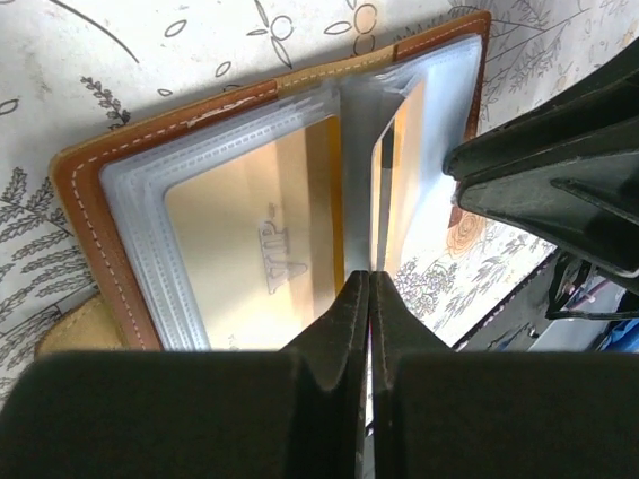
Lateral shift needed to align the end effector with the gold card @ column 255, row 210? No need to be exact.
Left 3 centimeters.
